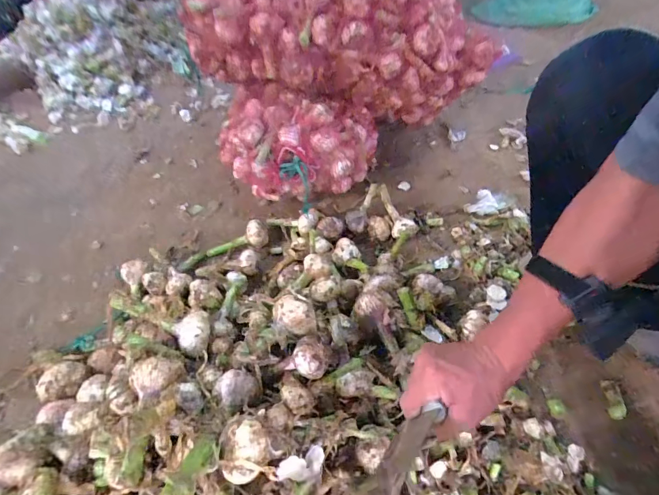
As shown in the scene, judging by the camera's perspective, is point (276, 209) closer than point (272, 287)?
No

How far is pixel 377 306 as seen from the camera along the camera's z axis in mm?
538

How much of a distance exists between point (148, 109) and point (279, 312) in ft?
3.421

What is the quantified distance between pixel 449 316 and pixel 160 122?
1.035 m

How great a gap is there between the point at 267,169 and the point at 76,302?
0.473 meters

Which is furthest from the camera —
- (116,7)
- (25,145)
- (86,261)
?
(116,7)

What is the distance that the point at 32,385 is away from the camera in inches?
24.81

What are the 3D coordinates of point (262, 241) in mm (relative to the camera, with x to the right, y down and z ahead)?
(-143, -13, 782)

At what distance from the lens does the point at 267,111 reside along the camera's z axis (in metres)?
0.754

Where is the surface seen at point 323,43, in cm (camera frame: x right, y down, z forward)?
(-1.2, -41.8, 75.2)

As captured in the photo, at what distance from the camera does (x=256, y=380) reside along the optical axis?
0.427 m

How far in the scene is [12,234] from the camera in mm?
851

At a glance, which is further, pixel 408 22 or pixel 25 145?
pixel 25 145

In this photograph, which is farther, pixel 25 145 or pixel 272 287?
pixel 25 145

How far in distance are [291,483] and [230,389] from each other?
0.113m

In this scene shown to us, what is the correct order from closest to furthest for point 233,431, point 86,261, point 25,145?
point 233,431, point 86,261, point 25,145

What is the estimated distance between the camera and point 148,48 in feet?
4.264

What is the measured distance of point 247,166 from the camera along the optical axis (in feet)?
2.641

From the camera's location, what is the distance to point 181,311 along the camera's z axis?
0.651 metres

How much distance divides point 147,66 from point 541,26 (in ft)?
5.033

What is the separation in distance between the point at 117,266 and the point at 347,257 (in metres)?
0.489

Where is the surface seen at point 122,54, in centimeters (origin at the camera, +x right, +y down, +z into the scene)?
(-71.4, -66.4, 126.5)

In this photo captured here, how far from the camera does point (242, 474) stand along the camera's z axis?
33.3 centimetres
